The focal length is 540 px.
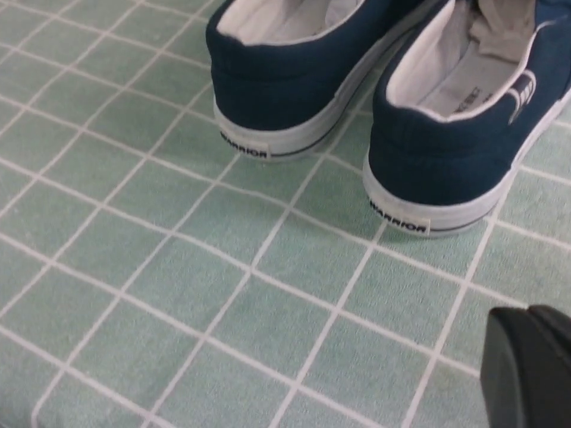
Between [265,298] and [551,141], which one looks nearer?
[265,298]

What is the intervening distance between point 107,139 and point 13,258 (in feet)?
0.285

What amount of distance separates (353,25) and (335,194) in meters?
0.086

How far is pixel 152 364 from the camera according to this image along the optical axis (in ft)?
0.810

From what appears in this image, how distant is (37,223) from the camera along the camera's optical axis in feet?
0.984

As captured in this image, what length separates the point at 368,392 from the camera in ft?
0.748

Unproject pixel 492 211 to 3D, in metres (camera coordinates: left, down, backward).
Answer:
(-0.105, -0.001, -0.271)

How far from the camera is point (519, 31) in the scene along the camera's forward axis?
29.8 cm

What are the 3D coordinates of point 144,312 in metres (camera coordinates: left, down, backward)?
(0.067, 0.048, -0.261)

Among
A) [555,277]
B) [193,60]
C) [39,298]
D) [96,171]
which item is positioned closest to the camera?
[555,277]

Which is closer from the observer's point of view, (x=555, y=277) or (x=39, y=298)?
(x=555, y=277)

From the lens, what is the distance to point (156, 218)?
292 mm

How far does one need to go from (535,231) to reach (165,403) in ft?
0.628

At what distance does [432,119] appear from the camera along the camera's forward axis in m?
0.211

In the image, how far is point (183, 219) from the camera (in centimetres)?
28.9

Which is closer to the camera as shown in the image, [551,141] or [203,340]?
[203,340]

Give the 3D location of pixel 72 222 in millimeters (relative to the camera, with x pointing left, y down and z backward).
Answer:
(115, 5, -297)

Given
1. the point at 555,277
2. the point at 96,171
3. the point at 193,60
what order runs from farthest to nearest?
the point at 193,60 > the point at 96,171 > the point at 555,277

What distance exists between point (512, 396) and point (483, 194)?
0.175m

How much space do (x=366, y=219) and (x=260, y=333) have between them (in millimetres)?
80

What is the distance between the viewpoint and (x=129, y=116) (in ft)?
1.109

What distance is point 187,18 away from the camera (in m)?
0.387

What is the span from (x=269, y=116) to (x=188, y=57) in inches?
4.64
